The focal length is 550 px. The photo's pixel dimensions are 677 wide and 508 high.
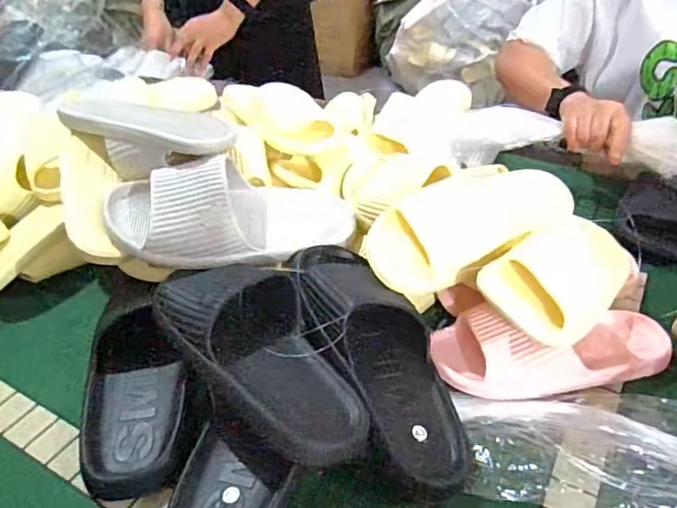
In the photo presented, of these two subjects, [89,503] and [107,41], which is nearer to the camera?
[89,503]

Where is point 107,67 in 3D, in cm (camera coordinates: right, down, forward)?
(-47.5, -38.2, 115.2)

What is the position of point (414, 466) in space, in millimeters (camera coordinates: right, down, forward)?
(65, 180, 460)

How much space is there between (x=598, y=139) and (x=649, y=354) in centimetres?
33.5

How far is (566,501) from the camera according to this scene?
0.444 meters

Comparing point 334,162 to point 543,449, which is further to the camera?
point 334,162

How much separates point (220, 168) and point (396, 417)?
300 mm

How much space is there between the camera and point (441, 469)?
460 mm

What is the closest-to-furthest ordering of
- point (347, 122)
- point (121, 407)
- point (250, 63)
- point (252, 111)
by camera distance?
point (121, 407), point (252, 111), point (347, 122), point (250, 63)

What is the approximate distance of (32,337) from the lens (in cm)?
61.6

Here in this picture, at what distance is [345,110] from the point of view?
34.07 inches

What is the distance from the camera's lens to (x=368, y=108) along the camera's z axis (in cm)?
89.1

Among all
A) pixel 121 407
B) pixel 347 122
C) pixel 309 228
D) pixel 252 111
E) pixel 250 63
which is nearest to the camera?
pixel 121 407

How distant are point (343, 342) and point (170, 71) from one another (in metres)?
0.877

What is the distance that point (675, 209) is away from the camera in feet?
2.380

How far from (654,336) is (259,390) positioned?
414 mm

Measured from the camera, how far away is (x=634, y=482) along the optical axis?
1.423ft

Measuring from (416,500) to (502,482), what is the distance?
0.075 m

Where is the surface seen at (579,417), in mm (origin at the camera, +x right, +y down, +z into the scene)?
(221, 150, 494)

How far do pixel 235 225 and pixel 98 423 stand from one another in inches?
8.74

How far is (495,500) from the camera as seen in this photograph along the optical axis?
44.9cm

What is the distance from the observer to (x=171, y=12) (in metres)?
1.316

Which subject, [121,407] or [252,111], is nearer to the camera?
[121,407]
